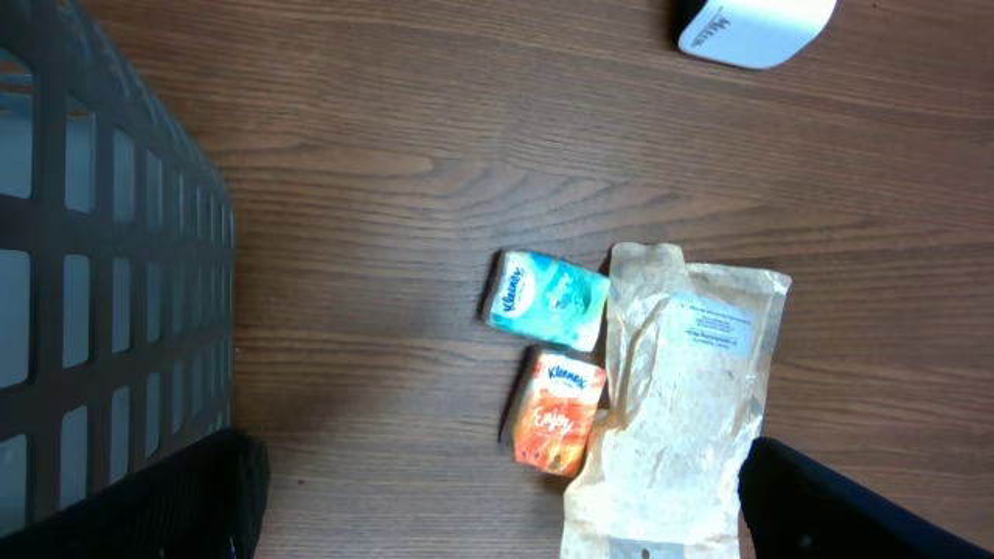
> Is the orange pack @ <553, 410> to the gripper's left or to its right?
Right, as far as I can tell.
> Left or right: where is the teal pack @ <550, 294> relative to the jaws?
It's right for the teal pack @ <550, 294>.
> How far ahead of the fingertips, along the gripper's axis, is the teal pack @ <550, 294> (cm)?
It's 22.0 centimetres.
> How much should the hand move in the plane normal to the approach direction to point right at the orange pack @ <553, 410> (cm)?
Move the gripper 3.5 centimetres right and 15.1 centimetres down.
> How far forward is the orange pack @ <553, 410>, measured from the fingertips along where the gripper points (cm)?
Roughly 19.0 centimetres ahead of the tips.
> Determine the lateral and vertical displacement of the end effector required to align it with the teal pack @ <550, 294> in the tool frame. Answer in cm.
The alignment correction needed for the teal pack @ <550, 294> in the gripper's frame is 3.3 centimetres right and 8.0 centimetres down.
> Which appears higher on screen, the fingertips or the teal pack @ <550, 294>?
In the picture, the teal pack @ <550, 294> appears higher than the fingertips.
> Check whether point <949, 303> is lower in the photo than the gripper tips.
No.
